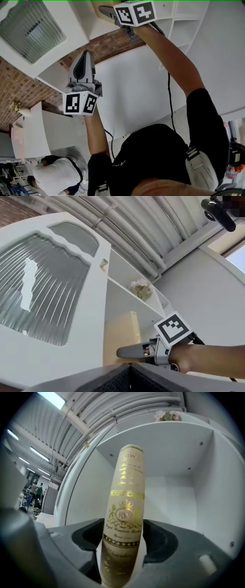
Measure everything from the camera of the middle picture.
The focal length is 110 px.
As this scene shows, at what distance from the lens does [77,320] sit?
176mm

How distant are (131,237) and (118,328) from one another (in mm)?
1187

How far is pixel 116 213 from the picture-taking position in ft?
3.40

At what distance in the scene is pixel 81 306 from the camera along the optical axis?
0.20 m

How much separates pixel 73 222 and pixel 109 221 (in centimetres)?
92.9

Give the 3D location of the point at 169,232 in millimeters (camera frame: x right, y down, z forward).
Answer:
(751, -1041, 1558)

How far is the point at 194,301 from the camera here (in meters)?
1.10

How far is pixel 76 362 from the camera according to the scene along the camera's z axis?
126 millimetres

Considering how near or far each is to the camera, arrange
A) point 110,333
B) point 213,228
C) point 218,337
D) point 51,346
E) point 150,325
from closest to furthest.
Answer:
point 51,346
point 110,333
point 150,325
point 218,337
point 213,228

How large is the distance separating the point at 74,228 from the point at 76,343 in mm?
490

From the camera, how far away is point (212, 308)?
0.90m

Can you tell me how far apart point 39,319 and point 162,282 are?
1785 millimetres

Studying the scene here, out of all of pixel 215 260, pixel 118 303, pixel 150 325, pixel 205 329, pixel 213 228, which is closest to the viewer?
pixel 118 303

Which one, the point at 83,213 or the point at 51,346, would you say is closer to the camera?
the point at 51,346

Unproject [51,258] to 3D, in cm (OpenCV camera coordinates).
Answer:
(-17.1, -9.0, 23.2)

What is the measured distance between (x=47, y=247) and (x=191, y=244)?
191.9 centimetres

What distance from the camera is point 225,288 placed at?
87.3 cm

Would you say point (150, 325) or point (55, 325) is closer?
point (55, 325)

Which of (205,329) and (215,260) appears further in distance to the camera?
(215,260)

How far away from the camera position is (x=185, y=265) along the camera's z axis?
152.7cm

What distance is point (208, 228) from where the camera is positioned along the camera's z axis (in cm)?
136.7

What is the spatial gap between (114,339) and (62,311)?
20.5cm

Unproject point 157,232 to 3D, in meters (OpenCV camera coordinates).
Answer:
(0.544, -1.009, 1.561)
